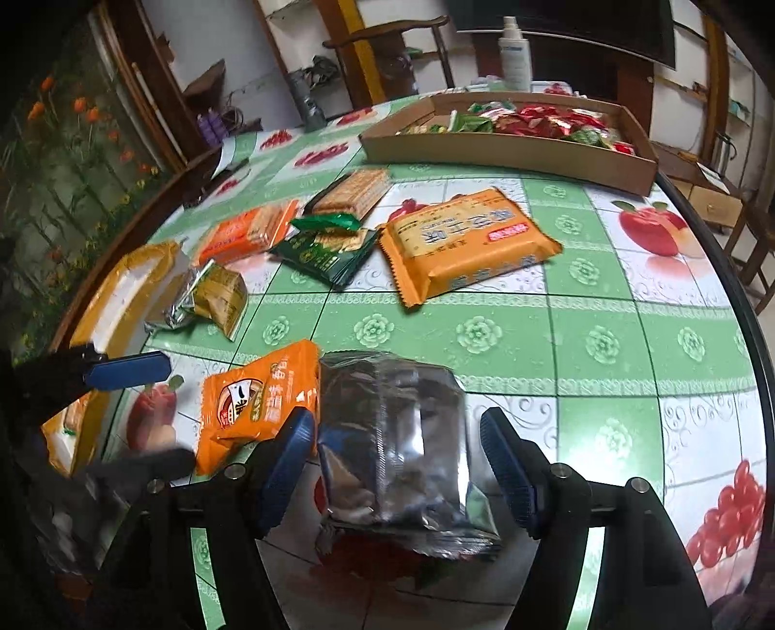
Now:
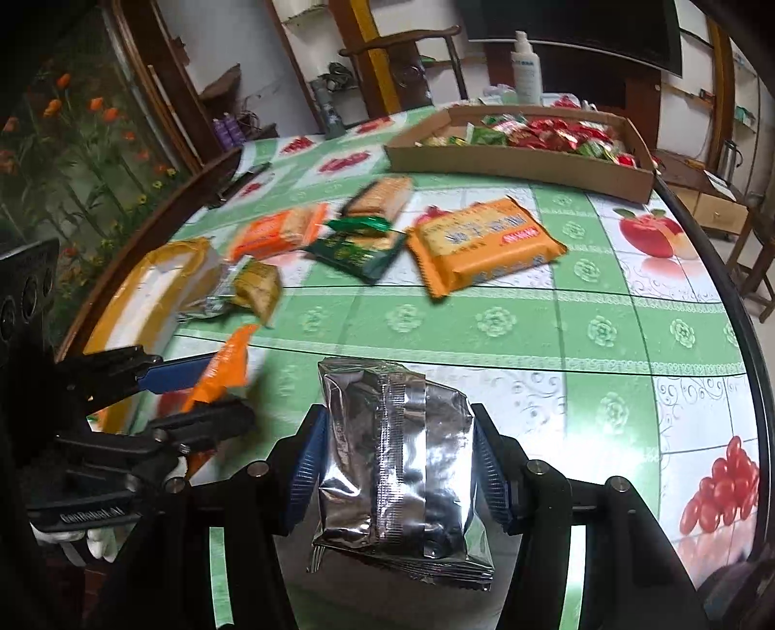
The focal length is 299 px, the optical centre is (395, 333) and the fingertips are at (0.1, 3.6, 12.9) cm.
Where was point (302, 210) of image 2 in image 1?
[271, 208]
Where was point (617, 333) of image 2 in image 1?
[620, 346]
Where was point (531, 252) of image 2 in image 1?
[519, 251]
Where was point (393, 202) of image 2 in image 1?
[365, 197]
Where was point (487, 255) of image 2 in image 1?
[468, 255]
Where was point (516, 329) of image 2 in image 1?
[501, 344]
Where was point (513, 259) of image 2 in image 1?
[499, 259]
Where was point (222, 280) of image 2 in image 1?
[188, 287]
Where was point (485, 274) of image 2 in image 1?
[466, 277]
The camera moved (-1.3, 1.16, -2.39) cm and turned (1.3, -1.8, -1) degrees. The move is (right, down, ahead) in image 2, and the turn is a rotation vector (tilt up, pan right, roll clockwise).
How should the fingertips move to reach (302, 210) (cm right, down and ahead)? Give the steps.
Match in image 1: (271, 208)
Lens distortion: too large to triangulate
Depth by eye ≈ 28.2 cm
Right of the camera ≈ -9.7 cm
Down from the camera ≈ -12.8 cm
From the fingertips = (right, down, depth) − fingertips = (-9.7, -12.8, 28.2) − (0.1, 3.6, 12.9) = (-9.8, -16.4, 15.3) cm
Is that point where the fingertips would close? no
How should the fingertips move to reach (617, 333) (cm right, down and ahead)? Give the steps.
Match in image 1: (620, 346)
Lens distortion: too large to triangulate
Depth by eye ≈ 14.2 cm
Right of the camera ≈ 13.3 cm
Down from the camera ≈ 0.0 cm
From the fingertips = (right, down, depth) − fingertips = (13.3, 0.0, 14.2) − (0.1, 3.6, 12.9) = (13.2, -3.6, 1.3) cm
Is that point where the fingertips would close? no
